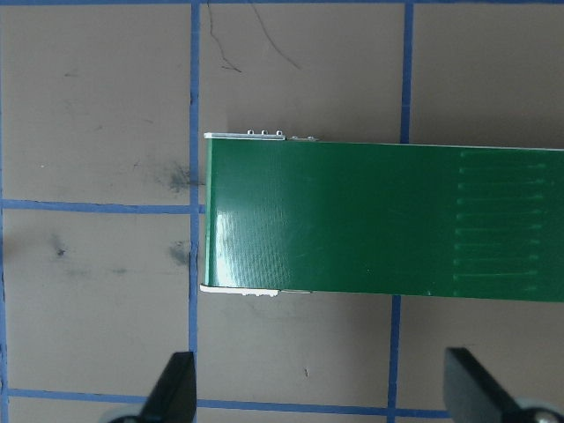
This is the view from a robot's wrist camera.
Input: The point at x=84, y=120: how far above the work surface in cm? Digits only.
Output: 0.0
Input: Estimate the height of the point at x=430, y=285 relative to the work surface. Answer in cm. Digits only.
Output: 7.3
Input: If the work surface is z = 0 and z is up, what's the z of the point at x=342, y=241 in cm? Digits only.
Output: 7.0
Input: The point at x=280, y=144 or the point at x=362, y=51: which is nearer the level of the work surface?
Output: point at x=362, y=51
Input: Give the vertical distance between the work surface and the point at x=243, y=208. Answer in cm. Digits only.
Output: 6.9
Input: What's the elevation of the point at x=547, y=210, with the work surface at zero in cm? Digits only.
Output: 6.8
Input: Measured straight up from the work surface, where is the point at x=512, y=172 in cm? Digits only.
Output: 6.8
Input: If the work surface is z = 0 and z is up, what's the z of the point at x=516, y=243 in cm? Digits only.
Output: 6.9
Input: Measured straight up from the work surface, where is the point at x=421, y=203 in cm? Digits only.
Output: 6.9
